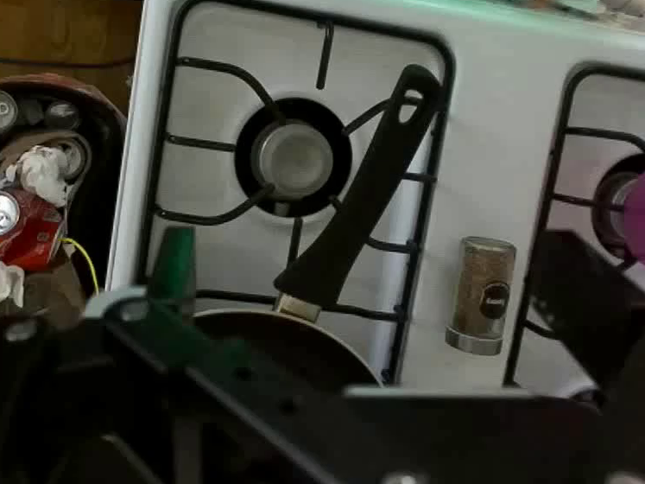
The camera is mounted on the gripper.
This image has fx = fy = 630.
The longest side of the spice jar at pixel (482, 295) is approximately 9.7 cm.
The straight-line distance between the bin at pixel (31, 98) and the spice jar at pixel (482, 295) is 65.1 cm.
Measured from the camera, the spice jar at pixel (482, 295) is 52.7 cm away.
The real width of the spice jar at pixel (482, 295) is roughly 4.2 cm.
